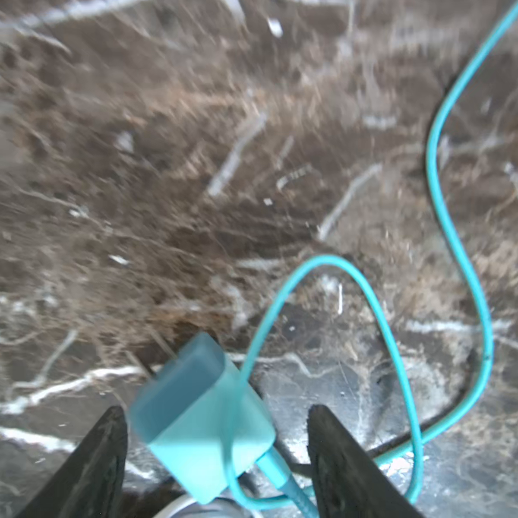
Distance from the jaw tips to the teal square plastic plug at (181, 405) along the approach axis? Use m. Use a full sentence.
Counting only the direction the gripper points, the teal square plastic plug at (181, 405) is ahead of the jaw tips by 0.012m.
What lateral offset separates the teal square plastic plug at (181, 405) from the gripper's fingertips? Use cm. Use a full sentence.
The arm's lateral step to align the jaws with the teal square plastic plug at (181, 405) is 1.2cm to the left.
